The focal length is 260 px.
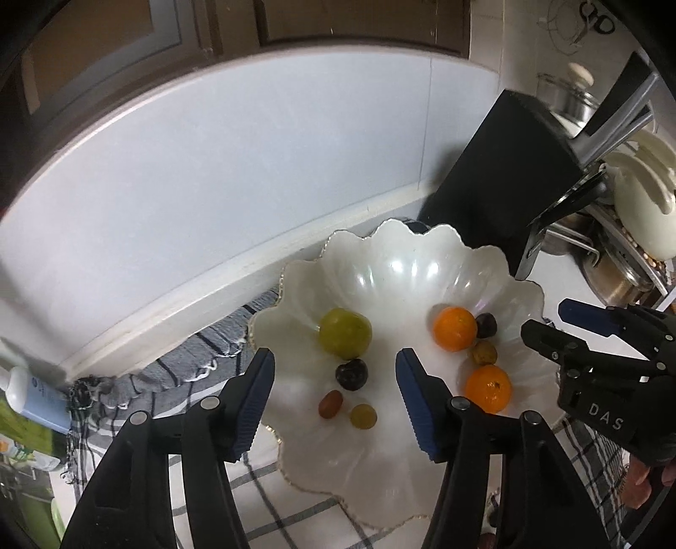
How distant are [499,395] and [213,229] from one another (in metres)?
0.304

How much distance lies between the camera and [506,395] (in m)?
0.177

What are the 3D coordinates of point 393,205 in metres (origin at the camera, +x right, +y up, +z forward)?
(0.078, 0.109, 0.331)

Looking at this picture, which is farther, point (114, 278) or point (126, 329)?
point (126, 329)

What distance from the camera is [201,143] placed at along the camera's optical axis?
166mm

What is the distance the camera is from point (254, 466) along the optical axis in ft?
0.618

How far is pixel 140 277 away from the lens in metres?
0.209

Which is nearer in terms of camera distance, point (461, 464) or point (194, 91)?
point (461, 464)

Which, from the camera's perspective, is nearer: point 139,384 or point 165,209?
point 165,209

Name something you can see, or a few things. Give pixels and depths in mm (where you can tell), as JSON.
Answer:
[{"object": "white scalloped bowl", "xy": [380, 270], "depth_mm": 276}, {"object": "green fruit", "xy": [345, 332], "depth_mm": 218}, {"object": "checked cloth", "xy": [178, 372], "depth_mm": 242}, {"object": "bottle", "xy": [32, 395]}, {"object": "small red fruit", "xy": [330, 403], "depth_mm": 204}, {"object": "small yellow grape", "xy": [363, 416], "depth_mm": 196}]

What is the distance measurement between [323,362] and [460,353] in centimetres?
13.9

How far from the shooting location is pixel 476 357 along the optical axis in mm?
218

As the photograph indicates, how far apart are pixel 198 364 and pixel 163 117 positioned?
0.243m

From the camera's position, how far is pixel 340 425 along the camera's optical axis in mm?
201

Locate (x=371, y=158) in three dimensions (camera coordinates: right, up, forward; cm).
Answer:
(4.2, 14.8, 27.2)

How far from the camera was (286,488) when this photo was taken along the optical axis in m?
0.176

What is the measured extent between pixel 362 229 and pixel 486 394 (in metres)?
0.234

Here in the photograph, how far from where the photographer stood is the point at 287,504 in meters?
0.167
